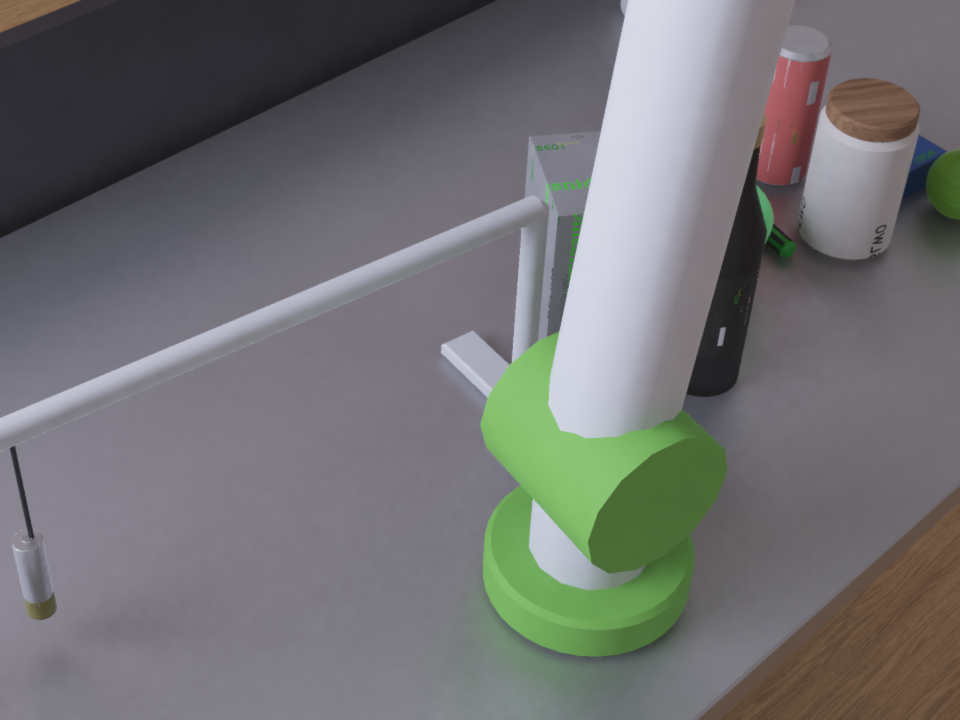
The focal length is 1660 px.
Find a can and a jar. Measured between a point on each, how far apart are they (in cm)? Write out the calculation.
Can: at (793, 106), depth ≈ 138.3 cm
Jar: at (858, 168), depth ≈ 130.5 cm
Offset in the image plane ≈ 7.1 cm
Depth offset = 138.3 − 130.5 = 7.8 cm
Straight-line distance = √(offset in the image plane² + depth offset²) = √(7.1² + 7.8²) = 10.5 cm
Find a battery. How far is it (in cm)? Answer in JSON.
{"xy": [34, 574], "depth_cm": 99.8}
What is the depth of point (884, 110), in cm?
129.9
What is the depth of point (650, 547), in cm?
101.7
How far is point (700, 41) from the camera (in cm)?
80.7
